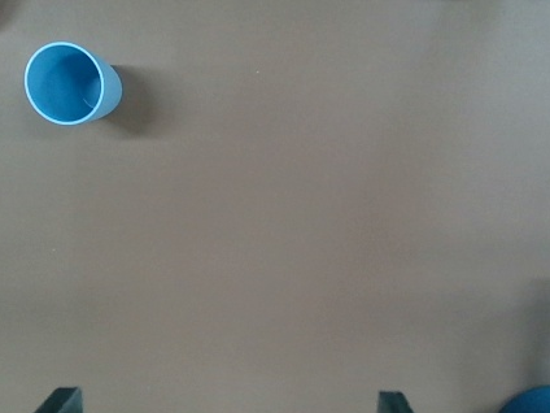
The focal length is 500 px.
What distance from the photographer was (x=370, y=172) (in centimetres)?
61.1

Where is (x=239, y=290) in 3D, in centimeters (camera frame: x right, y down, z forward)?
(-4.6, 10.7, 63.8)

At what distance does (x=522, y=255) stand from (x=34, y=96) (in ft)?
1.94

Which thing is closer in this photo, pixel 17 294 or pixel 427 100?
pixel 427 100

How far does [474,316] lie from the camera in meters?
0.65

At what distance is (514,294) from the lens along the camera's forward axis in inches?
25.18

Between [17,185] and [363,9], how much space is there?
465 mm

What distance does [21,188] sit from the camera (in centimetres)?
61.4

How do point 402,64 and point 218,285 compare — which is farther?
point 218,285

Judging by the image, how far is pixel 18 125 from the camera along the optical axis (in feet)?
1.97

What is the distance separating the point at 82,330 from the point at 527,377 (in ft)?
1.94

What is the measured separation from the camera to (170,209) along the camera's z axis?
24.38 inches

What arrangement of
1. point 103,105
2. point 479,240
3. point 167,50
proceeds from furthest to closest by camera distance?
point 479,240, point 167,50, point 103,105

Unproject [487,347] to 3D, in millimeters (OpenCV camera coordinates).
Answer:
(277, 184, 653)

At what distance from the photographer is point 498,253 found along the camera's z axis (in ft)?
2.07

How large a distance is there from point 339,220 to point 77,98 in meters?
0.34

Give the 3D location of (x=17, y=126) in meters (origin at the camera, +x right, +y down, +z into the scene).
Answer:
(-0.311, -0.096, 0.601)

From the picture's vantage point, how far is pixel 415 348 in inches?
25.70

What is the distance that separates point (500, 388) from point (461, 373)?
0.06m

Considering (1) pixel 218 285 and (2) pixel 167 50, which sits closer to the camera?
(2) pixel 167 50

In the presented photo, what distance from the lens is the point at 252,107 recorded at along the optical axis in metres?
0.60

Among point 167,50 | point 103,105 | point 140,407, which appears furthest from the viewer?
point 140,407
